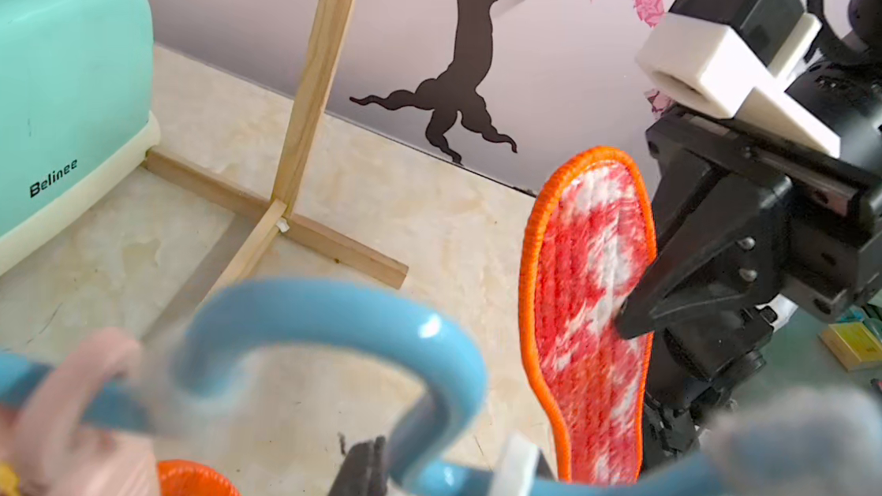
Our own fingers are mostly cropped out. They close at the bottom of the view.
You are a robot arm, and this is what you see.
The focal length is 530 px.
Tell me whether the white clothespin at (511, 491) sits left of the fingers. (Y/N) N
